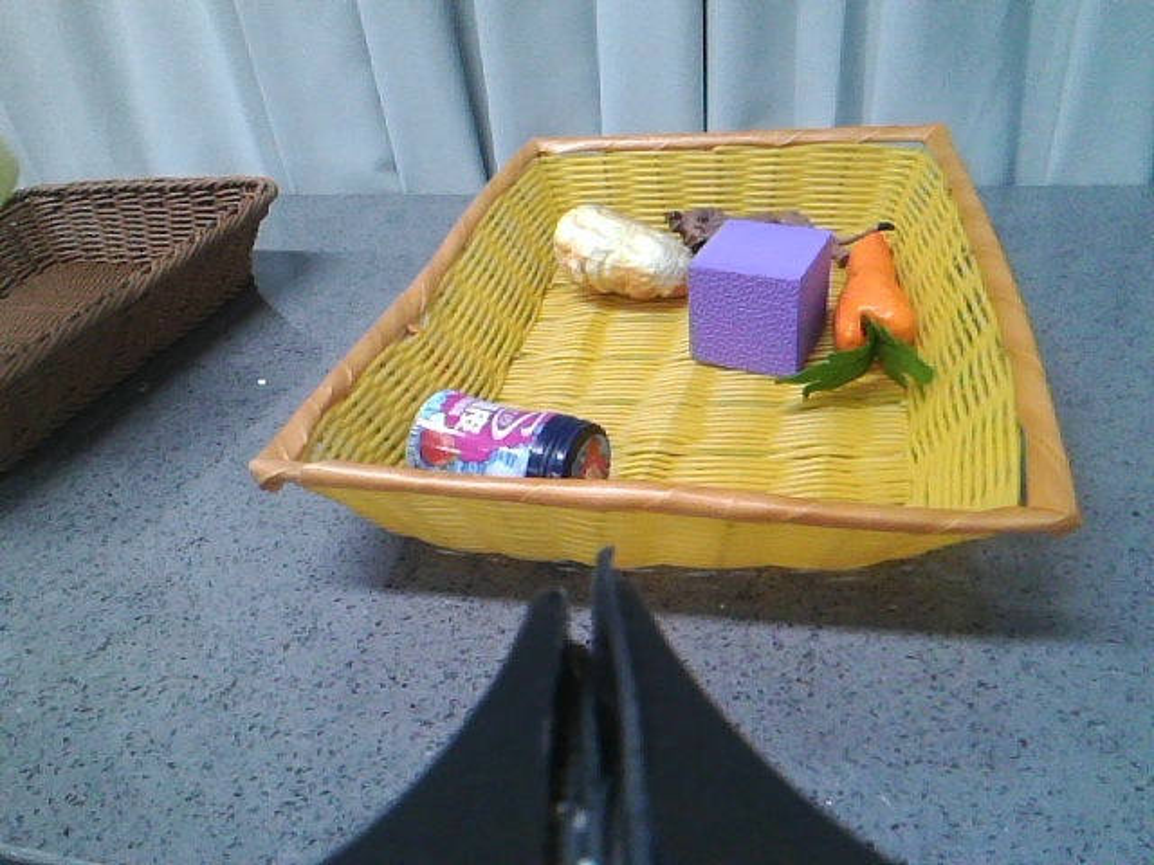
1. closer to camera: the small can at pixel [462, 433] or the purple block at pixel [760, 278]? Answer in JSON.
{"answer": "small can"}
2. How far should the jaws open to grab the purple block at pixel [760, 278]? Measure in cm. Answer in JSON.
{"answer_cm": 7.3}
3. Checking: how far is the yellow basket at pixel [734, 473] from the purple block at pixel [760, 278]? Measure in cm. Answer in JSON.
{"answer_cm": 10.3}
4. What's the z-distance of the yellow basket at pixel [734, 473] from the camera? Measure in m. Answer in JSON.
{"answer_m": 0.408}
